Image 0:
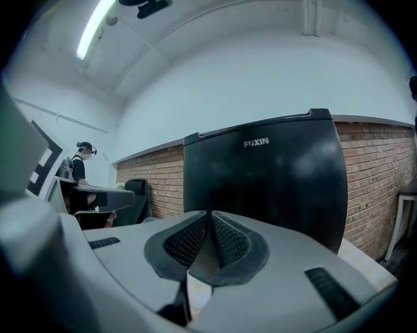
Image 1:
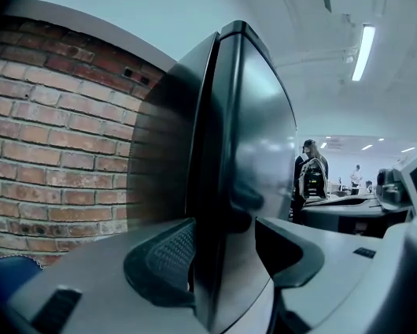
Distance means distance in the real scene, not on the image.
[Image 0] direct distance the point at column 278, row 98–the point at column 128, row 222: 1628 millimetres
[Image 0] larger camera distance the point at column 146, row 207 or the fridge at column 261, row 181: the point at column 146, row 207
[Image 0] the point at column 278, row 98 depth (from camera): 499 millimetres
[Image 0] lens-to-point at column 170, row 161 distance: 981 millimetres
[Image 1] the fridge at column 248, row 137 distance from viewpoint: 97 millimetres
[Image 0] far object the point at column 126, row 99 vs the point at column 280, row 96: the point at column 126, row 99
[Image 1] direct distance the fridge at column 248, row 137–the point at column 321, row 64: 2717 millimetres
